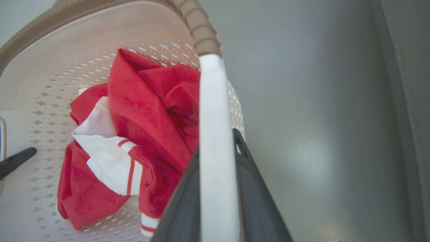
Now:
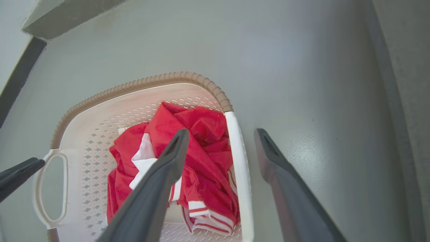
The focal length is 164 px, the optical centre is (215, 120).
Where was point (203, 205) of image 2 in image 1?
moved
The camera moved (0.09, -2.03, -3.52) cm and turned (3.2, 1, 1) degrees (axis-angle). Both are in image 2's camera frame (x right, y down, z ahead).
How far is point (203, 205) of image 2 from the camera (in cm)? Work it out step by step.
Same point in image 1: it moved, so can't triangulate
Estimated depth ≈ 19.7 cm
